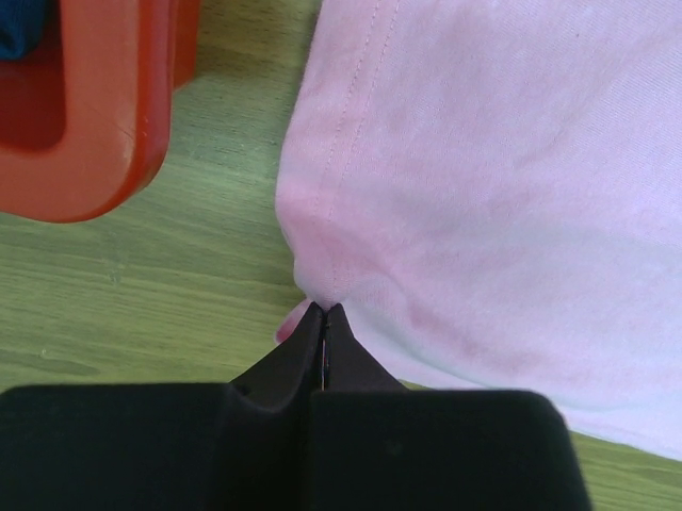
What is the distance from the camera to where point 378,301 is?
168 mm

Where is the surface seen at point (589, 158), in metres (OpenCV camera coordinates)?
(0.086, -0.036, 0.145)

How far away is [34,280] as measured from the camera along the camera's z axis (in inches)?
7.03

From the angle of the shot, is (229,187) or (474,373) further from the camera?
(474,373)

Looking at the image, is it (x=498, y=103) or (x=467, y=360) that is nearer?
(x=498, y=103)

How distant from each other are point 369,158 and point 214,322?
0.100 m

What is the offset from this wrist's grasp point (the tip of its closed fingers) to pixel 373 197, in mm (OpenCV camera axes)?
(17, -42, 5)

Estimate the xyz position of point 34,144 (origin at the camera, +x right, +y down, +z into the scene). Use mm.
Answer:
(-56, -21, 75)

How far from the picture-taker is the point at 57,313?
187 mm

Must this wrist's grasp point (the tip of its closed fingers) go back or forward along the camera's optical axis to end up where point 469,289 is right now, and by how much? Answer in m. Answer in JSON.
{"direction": "forward", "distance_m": 0.021}

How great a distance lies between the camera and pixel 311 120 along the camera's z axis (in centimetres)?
14.3

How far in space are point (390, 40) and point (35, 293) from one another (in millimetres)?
180

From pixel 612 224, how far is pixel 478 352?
7.3 cm

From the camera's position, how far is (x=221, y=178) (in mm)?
156

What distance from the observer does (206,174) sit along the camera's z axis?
6.10 inches

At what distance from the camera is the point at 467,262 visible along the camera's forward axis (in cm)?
16.5

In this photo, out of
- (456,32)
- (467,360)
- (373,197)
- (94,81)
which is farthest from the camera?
(467,360)

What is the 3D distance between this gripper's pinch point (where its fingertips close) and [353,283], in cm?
2.0

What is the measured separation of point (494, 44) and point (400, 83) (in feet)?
0.102

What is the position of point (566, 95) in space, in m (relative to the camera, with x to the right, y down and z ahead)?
(0.073, -0.055, 0.136)

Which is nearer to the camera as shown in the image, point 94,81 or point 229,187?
point 94,81

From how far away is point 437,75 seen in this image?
0.136 meters

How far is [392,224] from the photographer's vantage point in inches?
6.26

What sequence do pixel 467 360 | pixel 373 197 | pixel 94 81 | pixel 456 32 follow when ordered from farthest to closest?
pixel 467 360 > pixel 373 197 > pixel 456 32 > pixel 94 81

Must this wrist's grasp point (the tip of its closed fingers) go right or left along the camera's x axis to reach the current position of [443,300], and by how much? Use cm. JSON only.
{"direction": "right", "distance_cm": 4.8}

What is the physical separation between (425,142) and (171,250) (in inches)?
4.29

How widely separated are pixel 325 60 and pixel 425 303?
9.9cm
